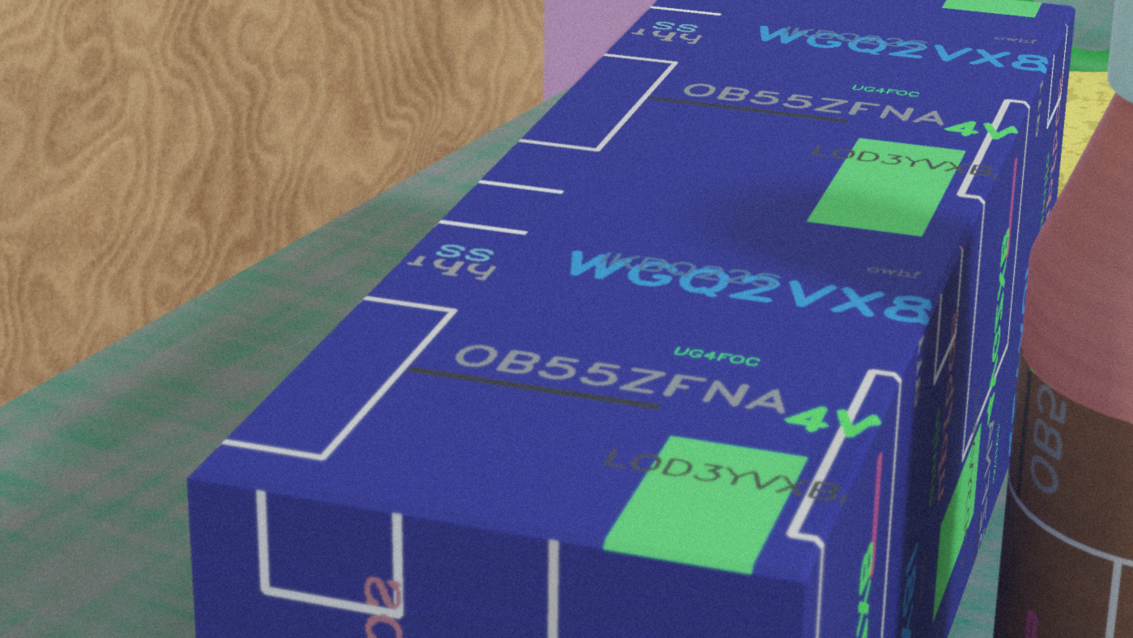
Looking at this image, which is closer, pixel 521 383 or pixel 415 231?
pixel 521 383

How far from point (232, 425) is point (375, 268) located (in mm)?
76

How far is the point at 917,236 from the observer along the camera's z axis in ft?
1.17

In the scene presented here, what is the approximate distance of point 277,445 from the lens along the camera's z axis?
29.5cm

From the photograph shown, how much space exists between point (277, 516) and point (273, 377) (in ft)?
0.65

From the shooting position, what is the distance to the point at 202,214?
0.74 meters

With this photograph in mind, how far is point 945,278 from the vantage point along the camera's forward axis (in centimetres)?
34.3

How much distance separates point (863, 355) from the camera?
1.047 feet

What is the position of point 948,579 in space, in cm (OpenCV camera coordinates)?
(5.8, 4.0, 39.0)

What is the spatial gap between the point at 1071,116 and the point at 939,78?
0.335 ft

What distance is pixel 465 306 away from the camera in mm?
332

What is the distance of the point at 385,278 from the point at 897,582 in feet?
0.26

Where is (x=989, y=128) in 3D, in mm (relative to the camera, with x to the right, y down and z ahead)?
(66, -30, 395)

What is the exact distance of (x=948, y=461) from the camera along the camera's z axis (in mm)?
370

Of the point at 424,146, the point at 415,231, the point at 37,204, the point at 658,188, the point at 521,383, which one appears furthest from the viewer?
the point at 424,146

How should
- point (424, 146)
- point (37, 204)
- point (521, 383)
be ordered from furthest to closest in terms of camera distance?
point (424, 146) > point (37, 204) > point (521, 383)

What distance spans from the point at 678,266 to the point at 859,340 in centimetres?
3.2

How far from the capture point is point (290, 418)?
0.989 ft

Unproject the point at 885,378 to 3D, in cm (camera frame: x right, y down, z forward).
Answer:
(3.9, 0.7, 31.3)

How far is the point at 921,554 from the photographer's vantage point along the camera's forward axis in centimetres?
35.6

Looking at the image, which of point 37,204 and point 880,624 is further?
point 37,204

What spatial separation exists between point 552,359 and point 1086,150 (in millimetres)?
71
